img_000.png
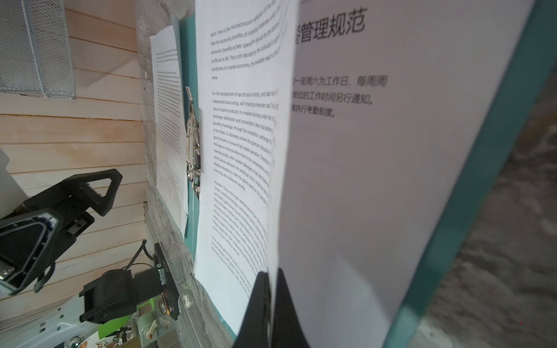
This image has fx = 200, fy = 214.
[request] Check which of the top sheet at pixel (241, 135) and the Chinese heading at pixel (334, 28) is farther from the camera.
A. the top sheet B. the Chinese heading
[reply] A
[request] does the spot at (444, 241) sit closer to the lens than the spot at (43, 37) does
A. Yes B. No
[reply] A
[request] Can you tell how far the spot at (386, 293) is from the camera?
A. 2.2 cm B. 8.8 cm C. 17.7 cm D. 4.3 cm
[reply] B
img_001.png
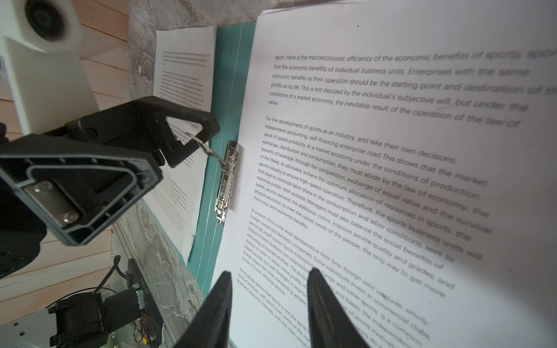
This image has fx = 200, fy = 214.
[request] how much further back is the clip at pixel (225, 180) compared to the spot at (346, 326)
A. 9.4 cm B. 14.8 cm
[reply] B
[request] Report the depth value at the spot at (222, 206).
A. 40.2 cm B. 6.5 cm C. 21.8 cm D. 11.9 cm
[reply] C
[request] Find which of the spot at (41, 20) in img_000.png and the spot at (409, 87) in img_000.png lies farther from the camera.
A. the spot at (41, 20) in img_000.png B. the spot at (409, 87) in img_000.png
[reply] A
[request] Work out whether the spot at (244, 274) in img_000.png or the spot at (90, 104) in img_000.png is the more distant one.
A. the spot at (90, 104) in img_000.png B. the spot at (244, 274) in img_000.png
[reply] A
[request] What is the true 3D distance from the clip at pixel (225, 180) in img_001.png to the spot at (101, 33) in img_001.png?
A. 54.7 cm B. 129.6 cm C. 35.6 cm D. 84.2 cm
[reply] A
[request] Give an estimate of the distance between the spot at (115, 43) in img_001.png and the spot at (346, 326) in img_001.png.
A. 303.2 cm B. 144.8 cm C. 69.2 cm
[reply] C
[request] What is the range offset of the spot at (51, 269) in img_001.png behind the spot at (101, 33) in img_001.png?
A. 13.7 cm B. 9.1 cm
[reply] B
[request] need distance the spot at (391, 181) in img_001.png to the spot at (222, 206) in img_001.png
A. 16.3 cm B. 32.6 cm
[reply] A
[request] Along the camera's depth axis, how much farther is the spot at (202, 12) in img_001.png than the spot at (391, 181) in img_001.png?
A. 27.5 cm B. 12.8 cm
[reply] B
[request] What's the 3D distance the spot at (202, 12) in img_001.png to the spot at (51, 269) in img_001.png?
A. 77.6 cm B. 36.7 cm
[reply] A
